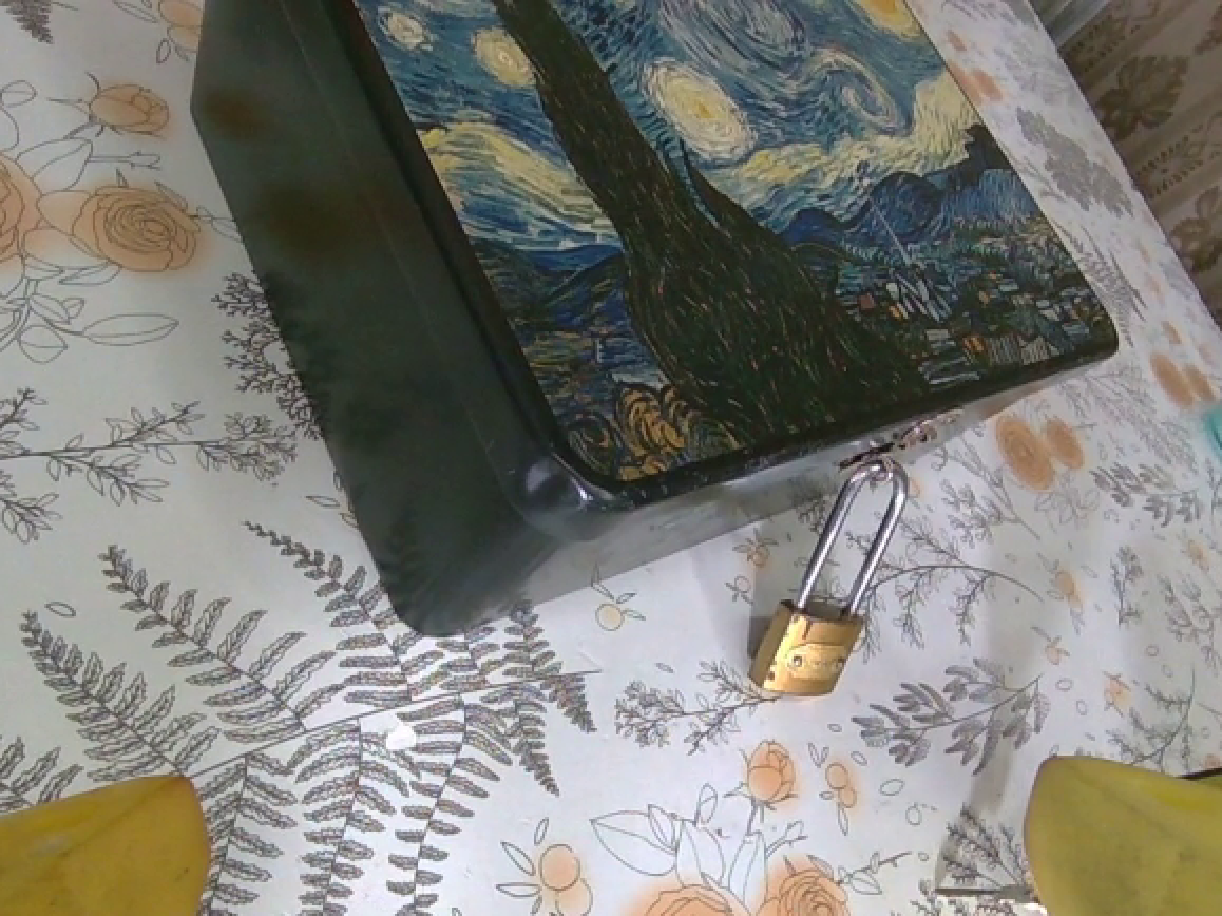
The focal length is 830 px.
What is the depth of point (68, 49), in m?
0.217
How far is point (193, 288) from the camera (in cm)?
20.7
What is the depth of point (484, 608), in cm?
18.6
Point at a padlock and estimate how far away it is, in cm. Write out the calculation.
Pixel: (809, 642)
Opposite edges: (783, 693), (898, 463)
Span in pixels = √((898 − 783)² + (693 − 463)²) = 257 px
Physical span ≈ 7.3 cm
Distance = focal length × physical span ÷ span in pixels = 830 × 7.3 ÷ 257 = 23.6 cm
